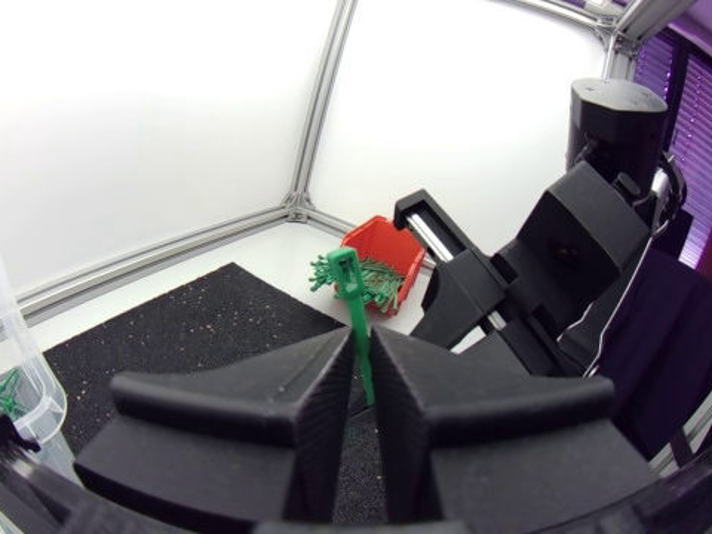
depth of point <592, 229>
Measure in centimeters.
In camera coordinates, point <592, 229> has a depth of 9.3 cm.

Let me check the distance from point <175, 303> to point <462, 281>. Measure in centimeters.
The segment joining point <175, 303> and point <462, 281> has a length of 49.3 cm.

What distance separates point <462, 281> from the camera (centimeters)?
Measured from the camera, point <462, 281> is 14.2 cm away.

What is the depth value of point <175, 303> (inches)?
Point <175, 303> lies at roughly 19.4 in from the camera.

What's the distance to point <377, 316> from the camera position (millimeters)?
Relative to the camera, point <377, 316> sits at a depth of 647 mm.

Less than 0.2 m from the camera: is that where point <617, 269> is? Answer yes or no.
yes

